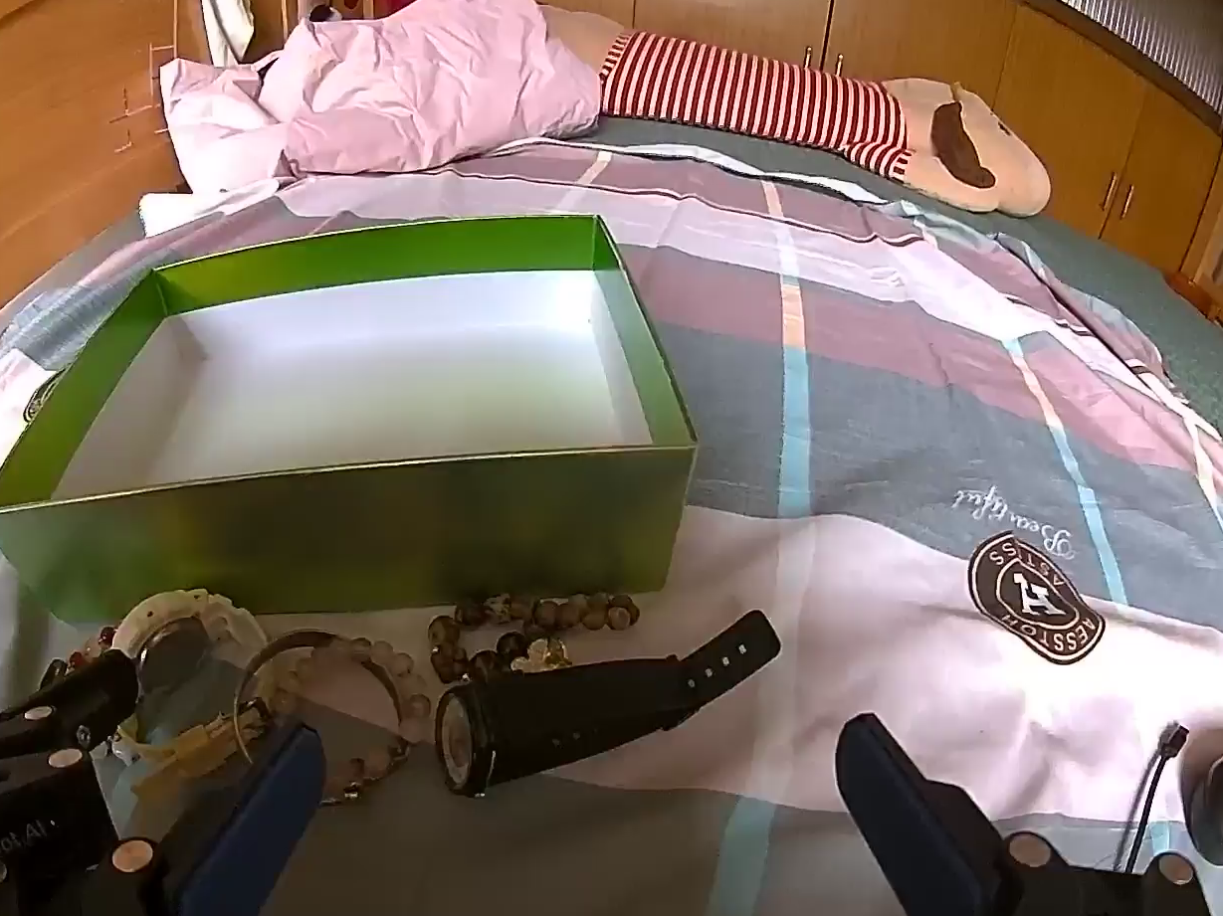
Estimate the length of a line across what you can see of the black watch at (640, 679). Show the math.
Real span ≈ 11.3 cm
Endpoints: (438, 750), (774, 633)
Span in the image = √((774 − 438)² + (750 − 633)²) = 356 px
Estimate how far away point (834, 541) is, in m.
0.253
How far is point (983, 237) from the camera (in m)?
0.550
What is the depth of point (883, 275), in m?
0.456
